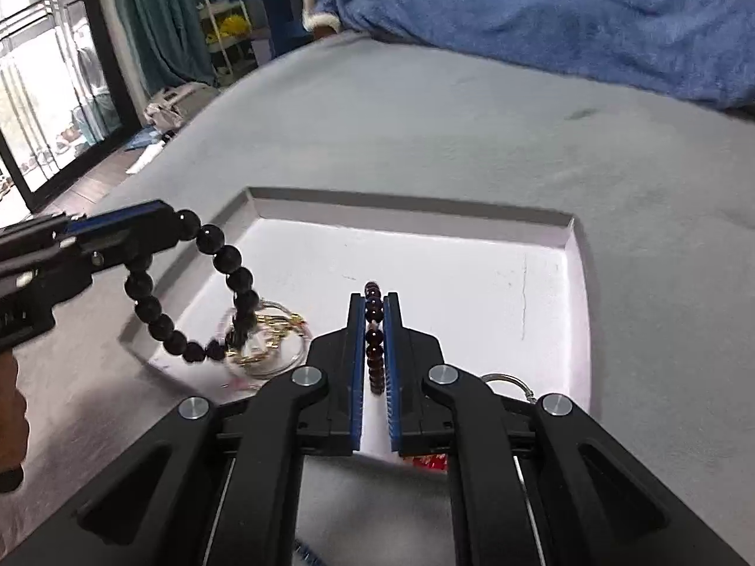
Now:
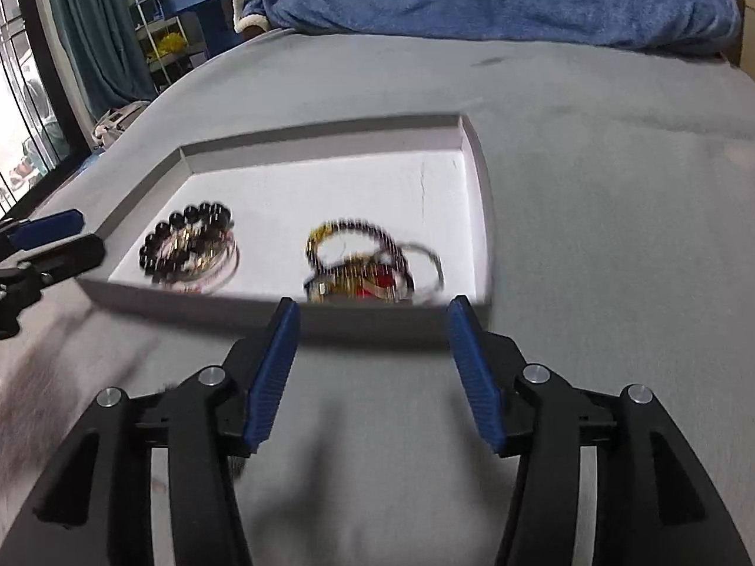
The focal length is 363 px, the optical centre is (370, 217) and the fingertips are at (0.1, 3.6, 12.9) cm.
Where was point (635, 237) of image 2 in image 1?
[709, 374]
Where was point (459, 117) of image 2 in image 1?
[571, 219]
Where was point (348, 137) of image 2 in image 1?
[447, 217]
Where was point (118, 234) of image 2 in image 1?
[177, 286]
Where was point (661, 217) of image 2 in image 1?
[733, 349]
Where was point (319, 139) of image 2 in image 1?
[411, 213]
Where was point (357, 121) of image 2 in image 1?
[456, 202]
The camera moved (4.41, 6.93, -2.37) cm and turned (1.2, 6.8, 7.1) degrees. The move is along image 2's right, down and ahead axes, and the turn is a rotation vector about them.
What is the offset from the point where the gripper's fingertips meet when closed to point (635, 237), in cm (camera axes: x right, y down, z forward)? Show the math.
Same point in image 1: (709, 374)
Lens distortion: too large to triangulate
Depth ≈ 19.4 cm
Right of the camera ≈ 17.7 cm
Down from the camera ≈ 1.3 cm
From the fingertips = (right, down, depth) − fingertips = (17.7, 1.3, 19.4) − (0.1, 3.6, 12.9) = (17.6, -2.3, 6.5) cm
Between the fingers? no
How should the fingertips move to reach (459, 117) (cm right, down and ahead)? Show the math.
Same point in image 1: (571, 219)
Lens distortion: significant, but it mostly cancels in the depth
Corrected for the turn = (571, 219) rotated by (-1.2, -6.8, -7.1) degrees = (517, 205)
Disparity in y = 205 − 117 = 88 px
Pixels from centre = 205 − 217 = -12 px
Depth = (focal length × move down − pixels from centre × move ahead) ÷ disparity = (363 × 6.93 − (-12) × (-2.37)) ÷ 88 = (2515.59 − 28.44) ÷ 88 = 2487.15 ÷ 88 = 28.3 cm
Right of the camera ≈ 7.3 cm
Down from the camera ≈ -8.2 cm
From the fingertips = (right, down, depth) − fingertips = (7.3, -8.2, 28.3) − (0.1, 3.6, 12.9) = (7.2, -11.8, 15.4) cm
Between the fingers? no
